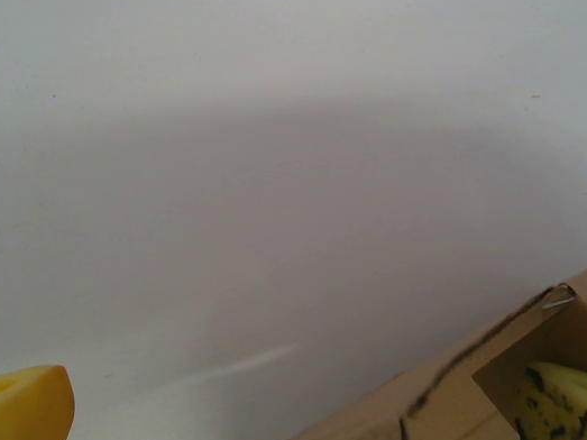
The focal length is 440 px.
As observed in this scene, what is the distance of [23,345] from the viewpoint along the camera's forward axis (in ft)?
0.52

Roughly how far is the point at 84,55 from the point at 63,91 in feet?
0.07

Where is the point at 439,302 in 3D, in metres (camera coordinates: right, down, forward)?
(0.076, 0.043, 0.230)

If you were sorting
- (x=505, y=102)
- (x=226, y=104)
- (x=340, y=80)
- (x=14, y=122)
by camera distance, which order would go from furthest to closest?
(x=505, y=102)
(x=340, y=80)
(x=226, y=104)
(x=14, y=122)

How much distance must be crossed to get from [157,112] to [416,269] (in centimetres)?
15.0

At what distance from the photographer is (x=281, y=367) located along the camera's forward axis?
0.19m

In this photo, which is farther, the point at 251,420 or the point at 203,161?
the point at 203,161

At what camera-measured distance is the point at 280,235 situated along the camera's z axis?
0.682 ft

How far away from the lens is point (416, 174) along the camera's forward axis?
24.7cm

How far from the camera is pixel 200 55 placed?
0.713 feet

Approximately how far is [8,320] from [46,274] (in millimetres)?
21

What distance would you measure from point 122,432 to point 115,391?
16mm

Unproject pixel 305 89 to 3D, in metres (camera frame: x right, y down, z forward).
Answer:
(0.007, -0.070, 0.235)

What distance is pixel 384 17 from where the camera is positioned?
0.885 feet

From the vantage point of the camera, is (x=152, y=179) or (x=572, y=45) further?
(x=572, y=45)

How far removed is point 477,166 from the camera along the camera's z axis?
0.869ft

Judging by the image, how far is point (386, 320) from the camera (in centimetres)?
21.6

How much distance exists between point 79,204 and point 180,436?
4.00 inches

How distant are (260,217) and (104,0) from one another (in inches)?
5.00

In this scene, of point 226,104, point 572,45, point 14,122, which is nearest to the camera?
point 14,122

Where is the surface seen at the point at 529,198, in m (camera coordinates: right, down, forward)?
(0.146, -0.014, 0.274)

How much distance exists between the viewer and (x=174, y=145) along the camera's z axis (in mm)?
201
